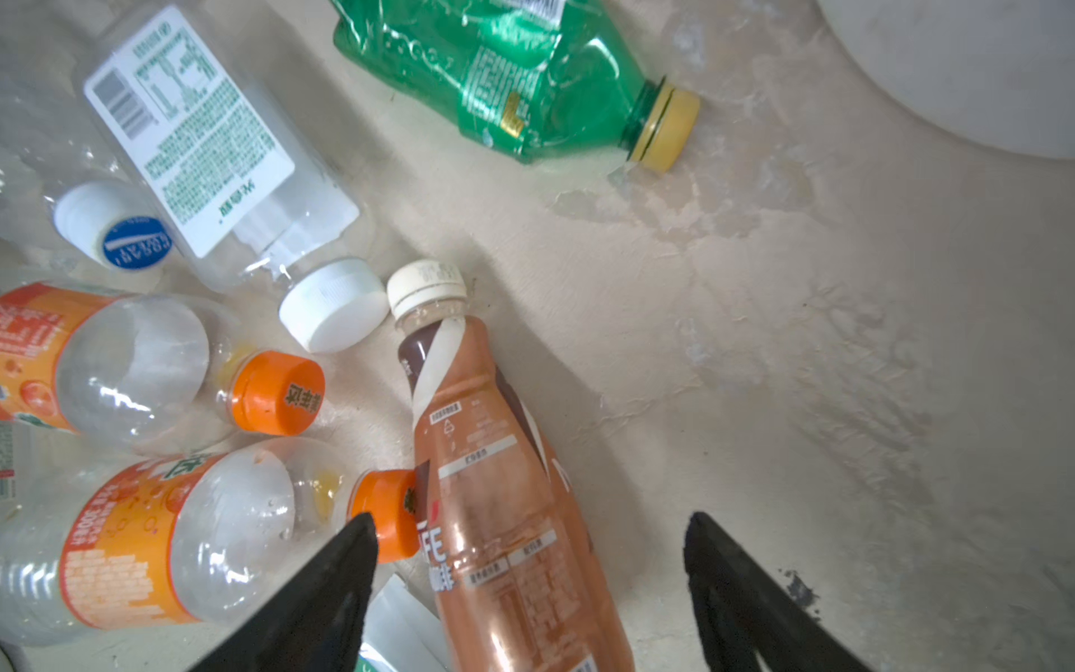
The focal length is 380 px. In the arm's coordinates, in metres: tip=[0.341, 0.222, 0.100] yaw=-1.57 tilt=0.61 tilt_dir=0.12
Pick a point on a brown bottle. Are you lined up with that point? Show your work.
Brown bottle: at (495, 512)
Where the gripper would land if lowered straight down: (535, 509)
Gap right in the picture ≈ -0.012 m
Gap up in the picture ≈ 0.000 m
Picture right, in the arm's axes = (cos(yaw), sin(yaw)) = (cos(-1.57), sin(-1.57)) = (0.001, -1.000)
Picture up, in the arm's axes = (-sin(yaw), cos(yaw)) = (1.000, 0.001)
Move = gap right * picture right + gap up * picture up = -0.012 * (0.001, -1.000) + 0.000 * (1.000, 0.001) = (0.000, 0.012) m
New position = tip + move = (0.341, 0.222) + (0.000, 0.012) = (0.341, 0.234) m
Length of the move = sqrt(0.000^2 + 0.012^2) = 0.012 m
Lined up (within 0.02 m)? 0.012 < 0.02, so yes
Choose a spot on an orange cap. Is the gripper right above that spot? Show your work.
Orange cap: at (387, 516)
Where the gripper would land if lowered straight down: (535, 509)
Gap right in the picture ≈ -0.054 m
Gap up in the picture ≈ -0.005 m
Picture right, in the arm's axes = (cos(yaw), sin(yaw)) = (cos(-1.57), sin(-1.57)) = (0.001, -1.000)
Picture up, in the arm's axes = (-sin(yaw), cos(yaw)) = (1.000, 0.001)
Move = gap right * picture right + gap up * picture up = -0.054 * (0.001, -1.000) + (-0.005) * (1.000, 0.001) = (-0.005, 0.054) m
New position = tip + move = (0.341, 0.222) + (-0.005, 0.054) = (0.336, 0.276) m
Length of the move = sqrt((-0.005)^2 + 0.054^2) = 0.054 m
Lined up (within 0.02 m)? 0.054 >= 0.02, so no
